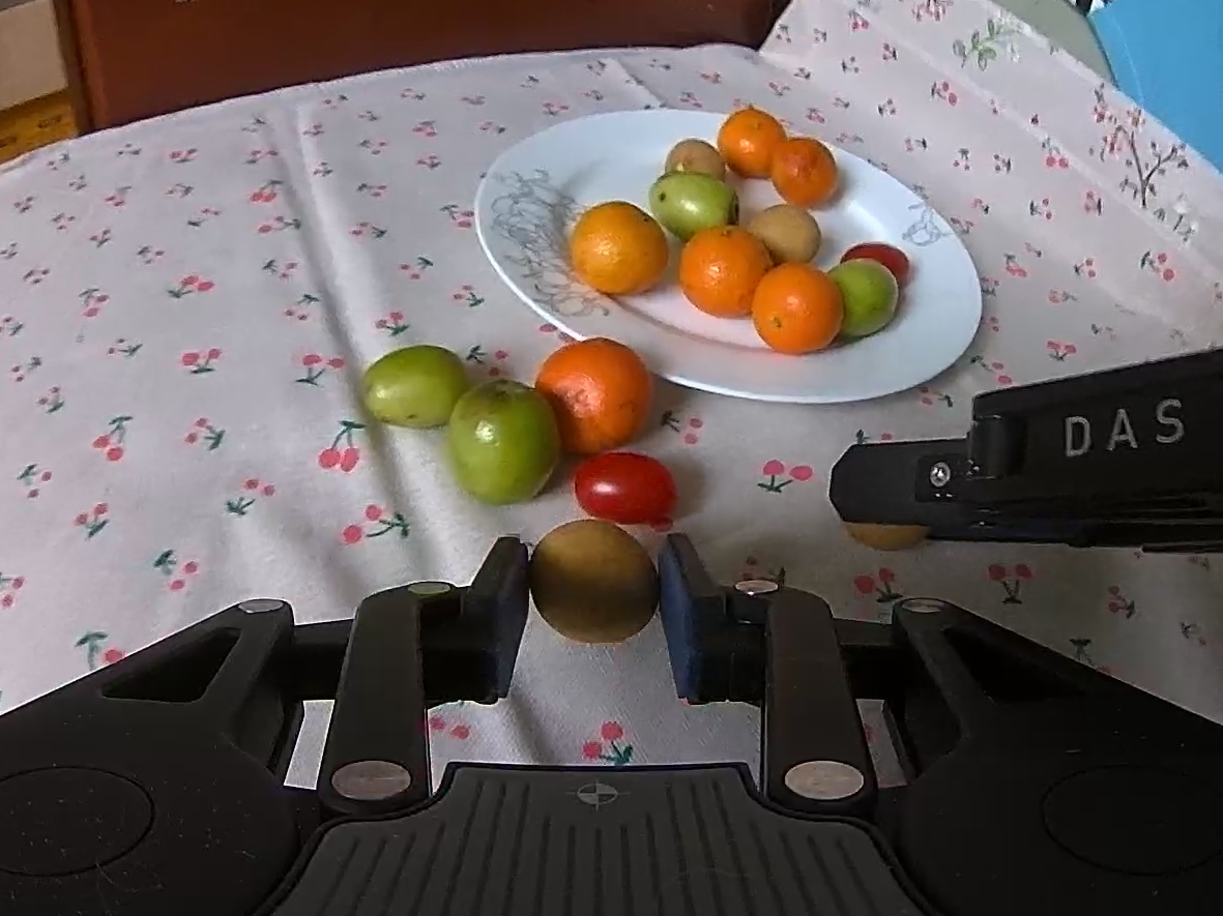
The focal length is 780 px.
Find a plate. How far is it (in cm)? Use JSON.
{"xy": [578, 165], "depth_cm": 33.5}
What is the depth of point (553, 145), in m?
0.338
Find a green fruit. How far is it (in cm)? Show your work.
Pixel: (503, 431)
Opposite edges: (503, 380), (503, 503)
Apparent size = 503 - 380 = 123 px
Real size ≈ 3.2 cm
Depth = focal length · real size / apparent size = 780 · 3.2 / 123 = 20.3 cm
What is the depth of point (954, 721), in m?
0.067
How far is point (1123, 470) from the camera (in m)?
0.087
